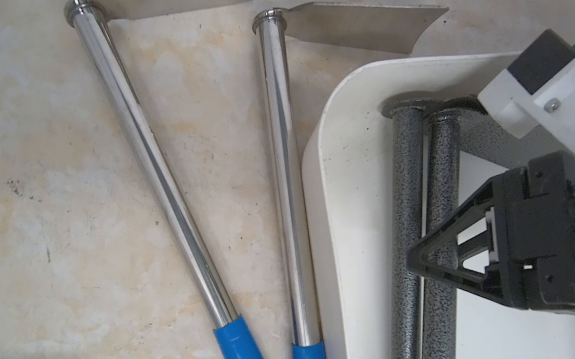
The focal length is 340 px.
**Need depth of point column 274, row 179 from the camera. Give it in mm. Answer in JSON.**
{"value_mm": 283}

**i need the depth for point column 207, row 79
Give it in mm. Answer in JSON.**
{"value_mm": 284}

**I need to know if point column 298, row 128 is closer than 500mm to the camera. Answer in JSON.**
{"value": true}

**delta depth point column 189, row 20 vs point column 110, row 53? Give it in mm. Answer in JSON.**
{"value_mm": 43}

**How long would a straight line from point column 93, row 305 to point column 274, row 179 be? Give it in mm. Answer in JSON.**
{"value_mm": 168}

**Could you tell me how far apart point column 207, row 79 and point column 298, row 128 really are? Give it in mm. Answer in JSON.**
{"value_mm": 84}

